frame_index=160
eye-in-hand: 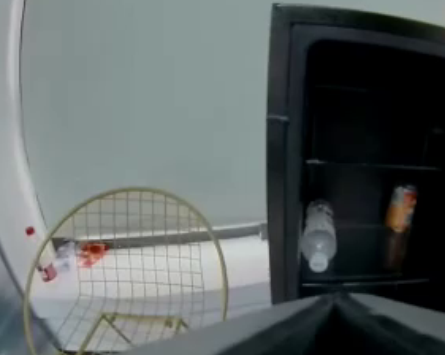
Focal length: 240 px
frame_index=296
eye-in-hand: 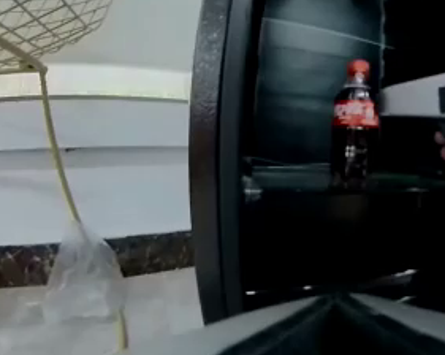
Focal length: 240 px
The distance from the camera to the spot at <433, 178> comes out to 10.7 inches.
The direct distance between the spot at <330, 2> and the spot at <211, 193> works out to 19.9 inches.
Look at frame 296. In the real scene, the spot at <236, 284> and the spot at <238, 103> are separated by 5.3 inches, point to point.
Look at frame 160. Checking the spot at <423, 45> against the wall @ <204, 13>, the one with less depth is the spot at <423, 45>.
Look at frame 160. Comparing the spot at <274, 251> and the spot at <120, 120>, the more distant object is the spot at <120, 120>.
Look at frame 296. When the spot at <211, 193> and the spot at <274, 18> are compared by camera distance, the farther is the spot at <274, 18>.
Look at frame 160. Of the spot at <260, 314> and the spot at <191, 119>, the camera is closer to the spot at <260, 314>.
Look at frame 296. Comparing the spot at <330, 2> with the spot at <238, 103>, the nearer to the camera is the spot at <238, 103>.
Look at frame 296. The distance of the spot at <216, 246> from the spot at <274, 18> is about 18.0 inches.
